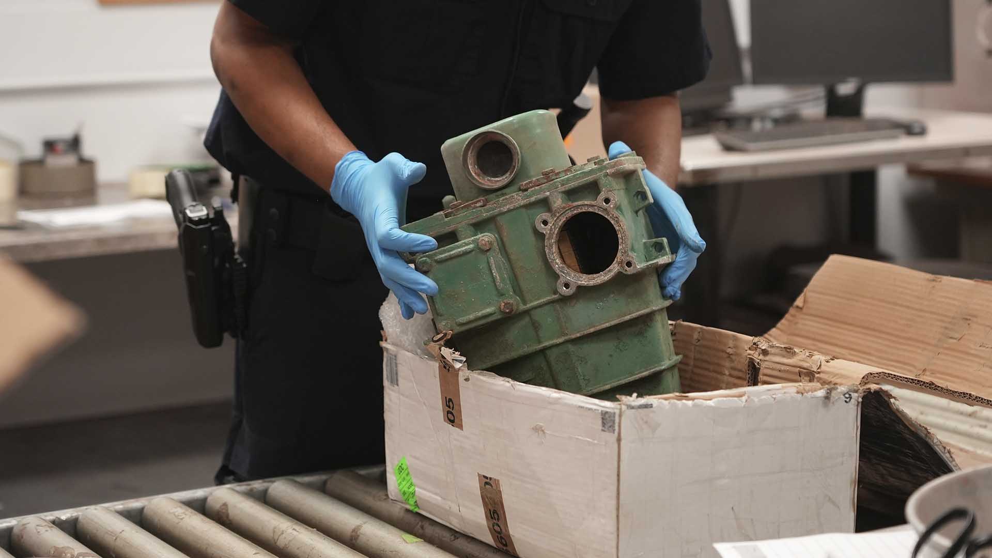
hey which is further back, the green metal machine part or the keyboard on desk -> keyboard on desk
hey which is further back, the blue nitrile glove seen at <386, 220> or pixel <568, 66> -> pixel <568, 66>
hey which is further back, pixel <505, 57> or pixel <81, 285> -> pixel <81, 285>
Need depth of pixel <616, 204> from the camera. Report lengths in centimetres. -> 170
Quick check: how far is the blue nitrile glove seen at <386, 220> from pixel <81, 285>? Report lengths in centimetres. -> 212
